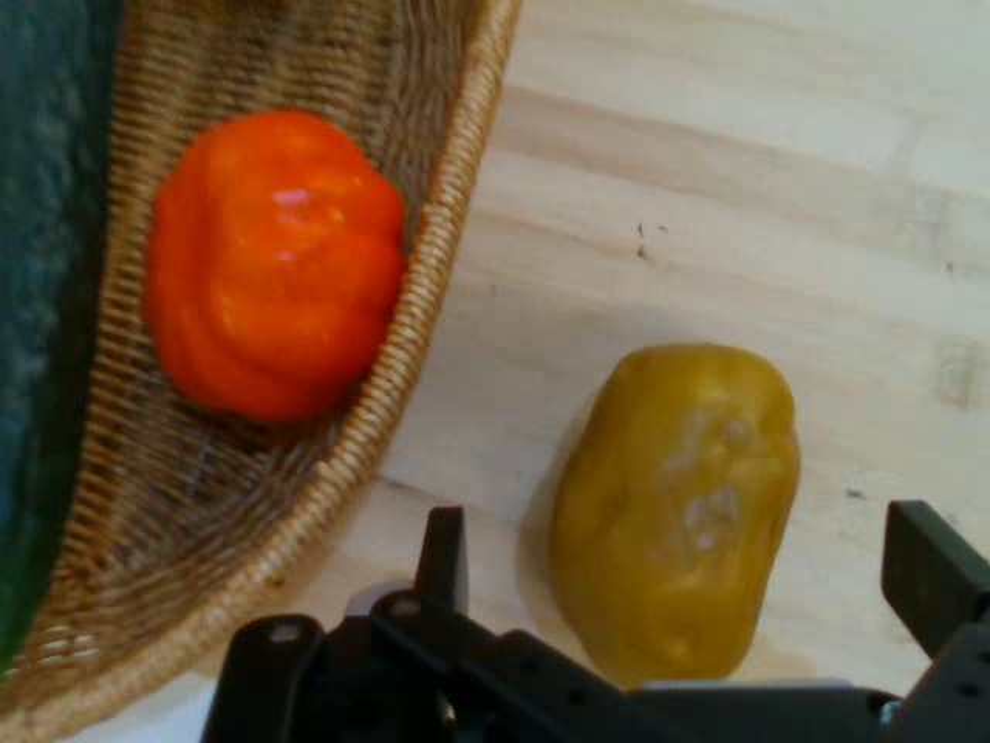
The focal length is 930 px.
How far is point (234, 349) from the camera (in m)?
0.229
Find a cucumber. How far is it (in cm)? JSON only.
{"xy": [56, 42], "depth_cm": 24.8}
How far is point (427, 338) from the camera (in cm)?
22.3
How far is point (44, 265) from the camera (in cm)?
23.0
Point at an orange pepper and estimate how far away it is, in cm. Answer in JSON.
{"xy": [276, 262], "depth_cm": 22.6}
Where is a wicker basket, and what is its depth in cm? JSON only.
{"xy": [197, 510], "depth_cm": 27.9}
